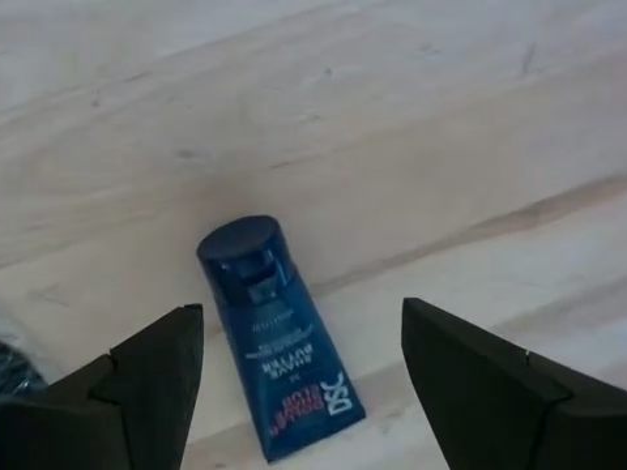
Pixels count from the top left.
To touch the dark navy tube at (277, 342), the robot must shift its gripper 4 mm left, 29 mm down and 30 mm forward.
